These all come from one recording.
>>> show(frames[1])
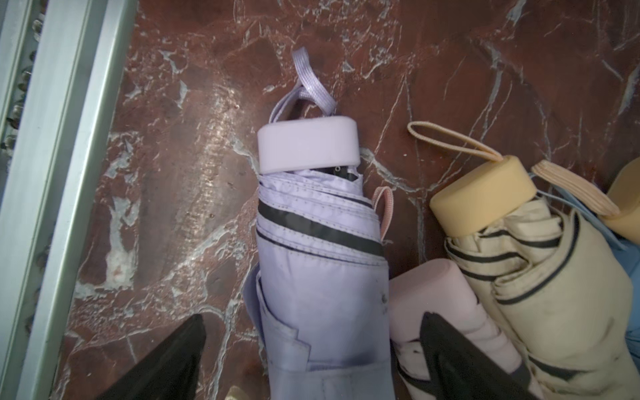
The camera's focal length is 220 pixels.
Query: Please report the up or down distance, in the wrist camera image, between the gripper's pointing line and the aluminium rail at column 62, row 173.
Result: up 4.0 centimetres
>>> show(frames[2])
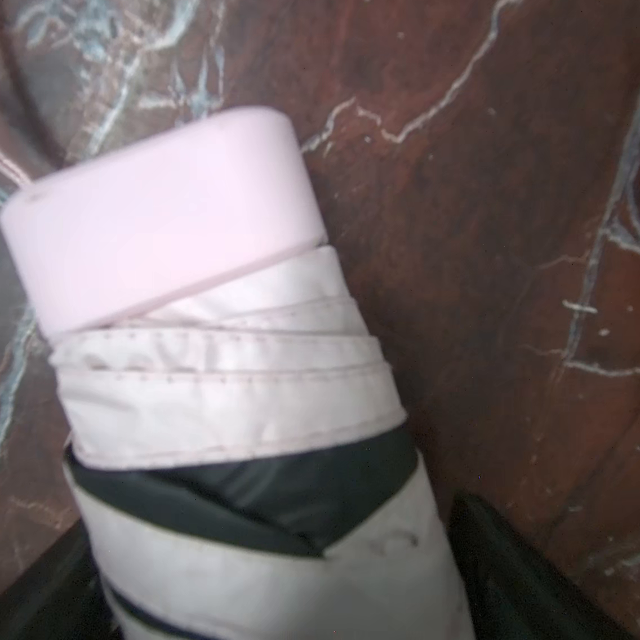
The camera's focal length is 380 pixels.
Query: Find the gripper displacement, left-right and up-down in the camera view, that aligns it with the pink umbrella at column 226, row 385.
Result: left 1.0 centimetres, up 5.0 centimetres
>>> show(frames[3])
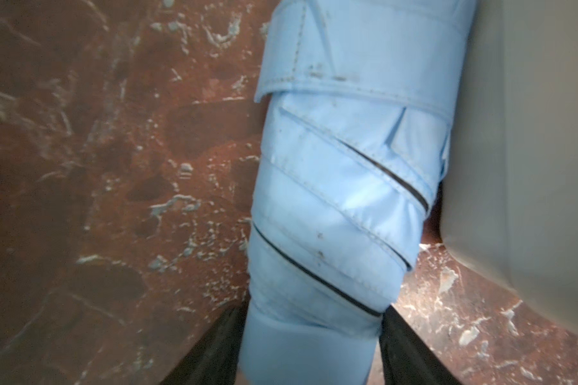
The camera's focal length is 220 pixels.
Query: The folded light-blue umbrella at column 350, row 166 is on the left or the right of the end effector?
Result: right
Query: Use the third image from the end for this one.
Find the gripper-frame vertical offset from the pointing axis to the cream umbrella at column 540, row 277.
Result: up 0.3 centimetres
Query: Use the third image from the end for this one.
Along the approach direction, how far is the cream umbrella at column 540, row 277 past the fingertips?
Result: around 2.3 centimetres
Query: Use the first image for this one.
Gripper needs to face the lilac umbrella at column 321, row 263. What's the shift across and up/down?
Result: right 0.2 centimetres, up 2.1 centimetres
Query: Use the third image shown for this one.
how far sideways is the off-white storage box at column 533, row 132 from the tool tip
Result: right 6.4 centimetres
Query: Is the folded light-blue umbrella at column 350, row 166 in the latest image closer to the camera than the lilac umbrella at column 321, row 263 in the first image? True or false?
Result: true
